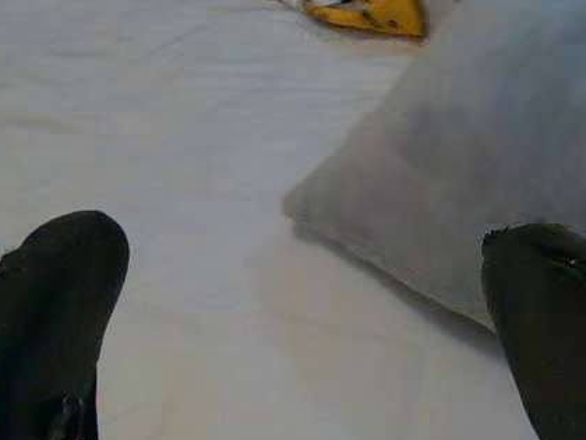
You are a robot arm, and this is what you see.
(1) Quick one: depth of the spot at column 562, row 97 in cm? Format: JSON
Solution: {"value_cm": 22.3}
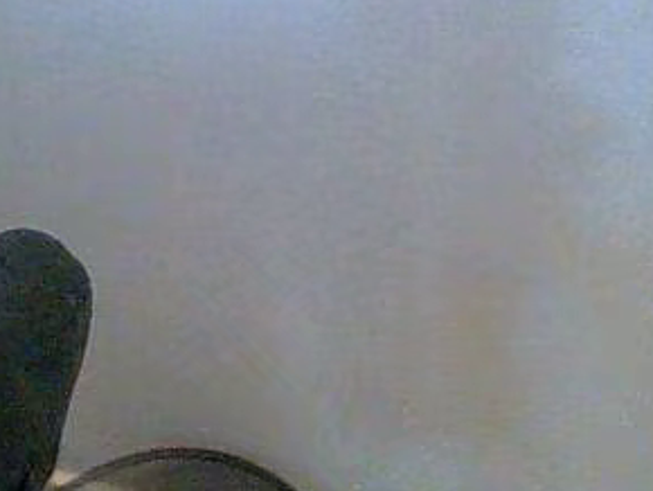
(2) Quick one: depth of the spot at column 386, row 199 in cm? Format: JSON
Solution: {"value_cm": 36.8}
